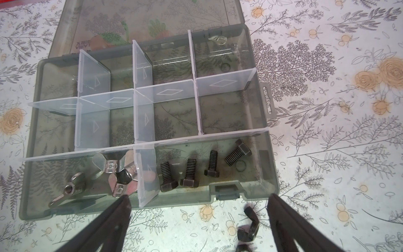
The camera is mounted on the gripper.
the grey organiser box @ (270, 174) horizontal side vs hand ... right
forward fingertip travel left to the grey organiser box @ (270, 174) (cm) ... 5.3
